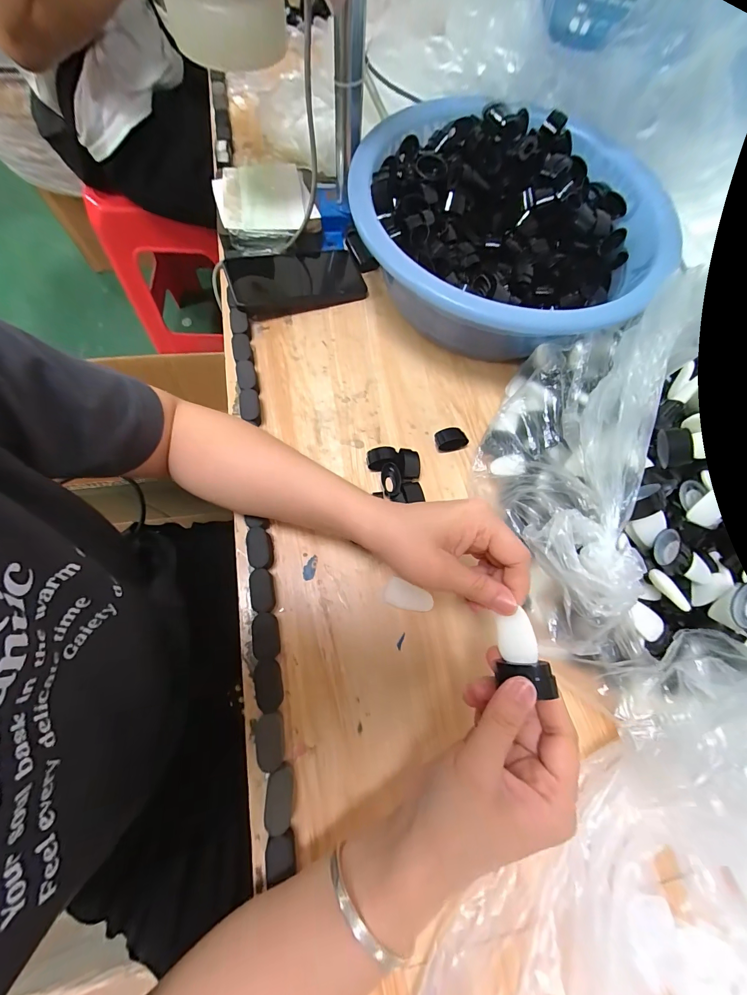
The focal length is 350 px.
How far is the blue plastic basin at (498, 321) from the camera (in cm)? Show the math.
Edge pixels: (355, 228), (680, 228)
Physical span ≈ 37.7 cm
Span in pixels = 680 - 355 = 325 px
Depth = focal length * physical span / span in pixels = 350 * 37.7 / 325 = 40.6 cm
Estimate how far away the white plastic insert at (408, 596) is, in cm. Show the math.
Edge pixels: (385, 586), (432, 609)
Physical span ≈ 4.8 cm
Span in pixels = sqrt((432 - 385)^2 + (609 - 586)^2) = 52 px
Depth = focal length * physical span / span in pixels = 350 * 4.8 / 52 = 32.3 cm
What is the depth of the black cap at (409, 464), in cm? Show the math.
Edge pixels: (407, 448), (411, 481)
Physical span ≈ 3.4 cm
Span in pixels = sqrt((411 - 407)^2 + (481 - 448)^2) = 33 px
Depth = focal length * physical span / span in pixels = 350 * 3.4 / 33 = 36.1 cm
